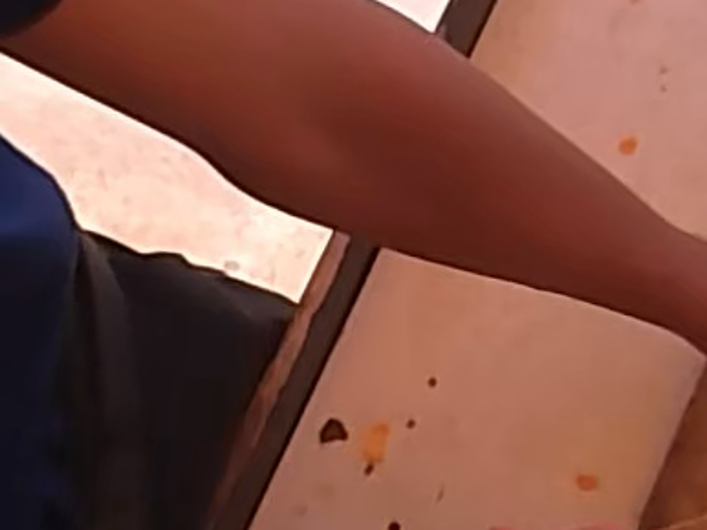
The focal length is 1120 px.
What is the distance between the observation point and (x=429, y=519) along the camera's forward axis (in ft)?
2.033

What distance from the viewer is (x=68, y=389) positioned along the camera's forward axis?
17.69 inches

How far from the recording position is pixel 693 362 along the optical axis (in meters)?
0.597

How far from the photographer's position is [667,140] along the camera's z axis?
65.8cm

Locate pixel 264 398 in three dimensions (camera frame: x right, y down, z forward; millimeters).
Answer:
(-46, 71, 614)

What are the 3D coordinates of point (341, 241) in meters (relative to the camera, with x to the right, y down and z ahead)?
(-0.006, -0.013, 0.619)

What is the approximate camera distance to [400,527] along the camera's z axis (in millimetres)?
621

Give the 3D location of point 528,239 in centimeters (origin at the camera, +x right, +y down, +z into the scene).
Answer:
(6.2, -0.9, 39.1)

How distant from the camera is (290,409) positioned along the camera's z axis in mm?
631

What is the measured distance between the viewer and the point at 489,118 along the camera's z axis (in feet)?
1.142

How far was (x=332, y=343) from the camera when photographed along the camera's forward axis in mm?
645

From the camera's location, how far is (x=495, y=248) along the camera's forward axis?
15.52 inches

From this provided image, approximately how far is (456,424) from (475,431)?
0.037ft

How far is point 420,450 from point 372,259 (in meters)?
0.110

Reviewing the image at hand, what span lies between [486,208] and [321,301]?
0.878 ft

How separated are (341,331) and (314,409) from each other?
0.046 metres
